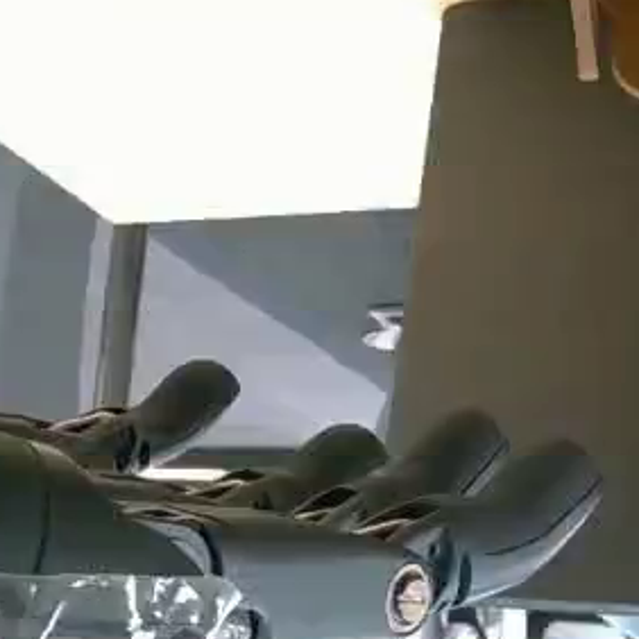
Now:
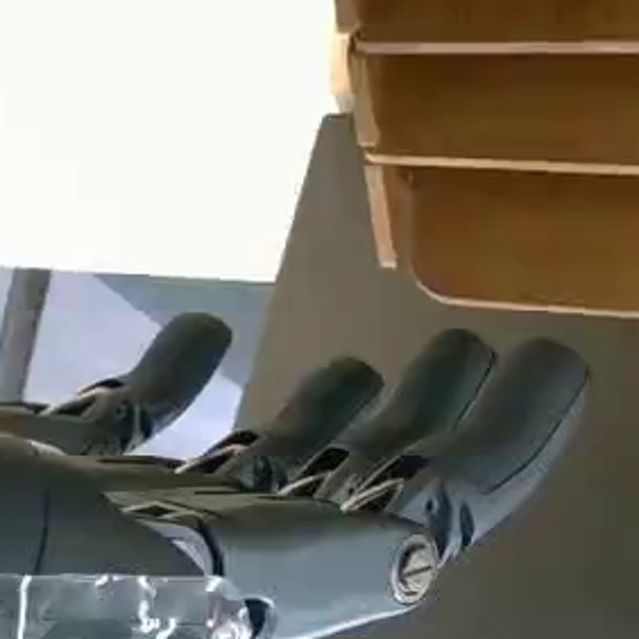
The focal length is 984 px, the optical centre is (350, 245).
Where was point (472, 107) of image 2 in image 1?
out of view
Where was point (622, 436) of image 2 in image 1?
out of view
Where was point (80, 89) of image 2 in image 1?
[197, 12]
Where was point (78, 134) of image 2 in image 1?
[195, 65]
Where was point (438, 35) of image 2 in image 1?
out of view
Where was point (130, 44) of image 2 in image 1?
out of view
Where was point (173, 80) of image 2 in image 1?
out of view
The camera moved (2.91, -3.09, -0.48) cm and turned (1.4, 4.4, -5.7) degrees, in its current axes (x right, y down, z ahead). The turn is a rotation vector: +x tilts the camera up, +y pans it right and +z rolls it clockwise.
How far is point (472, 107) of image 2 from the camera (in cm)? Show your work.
In image 1: out of view, so can't triangulate
Depth by eye ≈ 19.3 cm
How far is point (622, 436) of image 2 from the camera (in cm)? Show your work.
In image 1: out of view, so can't triangulate
Depth by eye ≈ 30.1 cm
